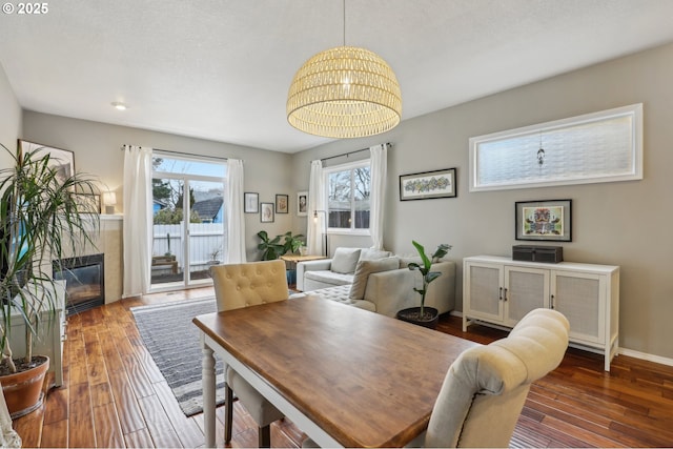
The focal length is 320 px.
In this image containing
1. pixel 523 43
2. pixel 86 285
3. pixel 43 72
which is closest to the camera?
pixel 523 43

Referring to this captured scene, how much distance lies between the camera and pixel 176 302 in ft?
15.2

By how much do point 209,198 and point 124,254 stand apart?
1637 mm

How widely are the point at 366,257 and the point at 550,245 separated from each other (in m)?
2.26

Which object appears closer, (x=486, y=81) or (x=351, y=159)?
(x=486, y=81)

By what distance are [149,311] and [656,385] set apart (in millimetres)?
5094

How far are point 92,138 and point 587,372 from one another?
21.1 ft

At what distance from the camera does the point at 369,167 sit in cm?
518

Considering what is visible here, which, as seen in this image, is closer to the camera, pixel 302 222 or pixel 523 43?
pixel 523 43

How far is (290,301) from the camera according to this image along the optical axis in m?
2.03

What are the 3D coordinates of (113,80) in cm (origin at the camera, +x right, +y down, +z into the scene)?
(-231, -149, 332)

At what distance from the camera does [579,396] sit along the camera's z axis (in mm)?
2193

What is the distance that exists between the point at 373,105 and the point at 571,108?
2.41 m

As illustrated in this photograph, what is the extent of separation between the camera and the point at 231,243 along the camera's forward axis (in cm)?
588

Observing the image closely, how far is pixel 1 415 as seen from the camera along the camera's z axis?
1.58m

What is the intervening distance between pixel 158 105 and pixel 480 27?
12.1 feet

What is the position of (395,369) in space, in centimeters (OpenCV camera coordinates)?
(20, 49, 108)

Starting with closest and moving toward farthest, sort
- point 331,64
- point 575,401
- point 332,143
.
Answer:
1. point 331,64
2. point 575,401
3. point 332,143

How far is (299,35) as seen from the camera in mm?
2529

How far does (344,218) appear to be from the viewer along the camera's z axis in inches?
223

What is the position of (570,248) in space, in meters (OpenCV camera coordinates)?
(2.30, 0.24, 3.16)

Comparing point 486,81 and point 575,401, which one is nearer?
point 575,401

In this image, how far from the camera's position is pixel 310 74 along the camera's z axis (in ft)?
5.03
